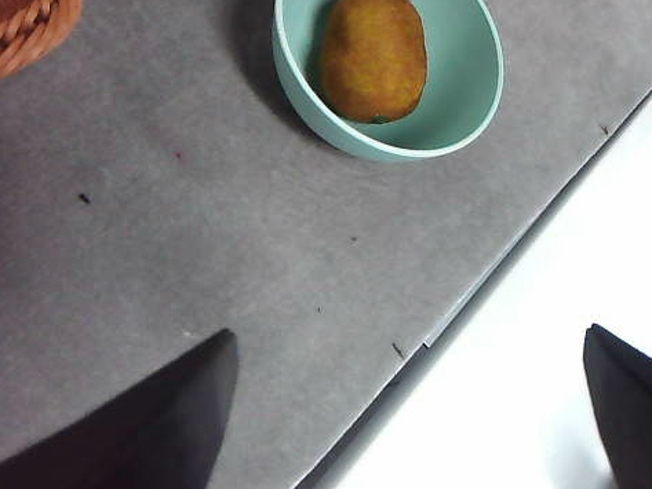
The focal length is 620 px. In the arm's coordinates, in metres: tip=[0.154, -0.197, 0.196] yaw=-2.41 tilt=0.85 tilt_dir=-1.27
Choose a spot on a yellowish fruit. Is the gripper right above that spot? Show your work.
Yellowish fruit: pixel (372, 53)
Where the gripper would land: (241, 406)
Offset right in the picture ~ 0.037 m
Offset up in the picture ~ 0.159 m
Picture right, in the arm's axes = (cos(yaw), sin(yaw)) = (cos(-2.41), sin(-2.41)) = (-0.744, -0.668)
Picture up, in the arm's axes = (-sin(yaw), cos(yaw)) = (0.668, -0.744)
Move = offset right * picture right + offset up * picture up = 0.037 * (-0.744, -0.668) + 0.159 * (0.668, -0.744) = (0.079, -0.143) m
Goal = tip + move = (0.154, -0.197) + (0.079, -0.143) = (0.233, -0.340) m
Distance to move = sqrt(0.079**2 + (-0.143)**2) = 0.163 m
Lined up (within 0.02 m)? 0.163 >= 0.02, so no
